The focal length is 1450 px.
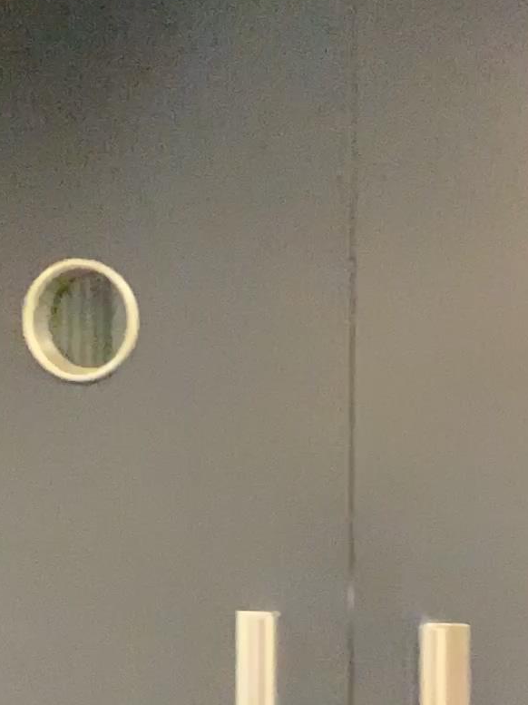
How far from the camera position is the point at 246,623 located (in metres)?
2.19

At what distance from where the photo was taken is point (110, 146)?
2286 millimetres

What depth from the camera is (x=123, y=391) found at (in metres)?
2.28

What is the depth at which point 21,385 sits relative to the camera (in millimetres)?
2329

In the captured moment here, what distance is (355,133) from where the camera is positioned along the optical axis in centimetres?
217

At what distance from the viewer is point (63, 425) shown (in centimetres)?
231

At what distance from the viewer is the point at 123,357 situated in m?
2.28

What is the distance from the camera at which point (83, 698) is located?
7.56 ft

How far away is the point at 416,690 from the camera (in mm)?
2127

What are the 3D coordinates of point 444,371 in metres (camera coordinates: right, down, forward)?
(0.26, 0.03, 2.13)
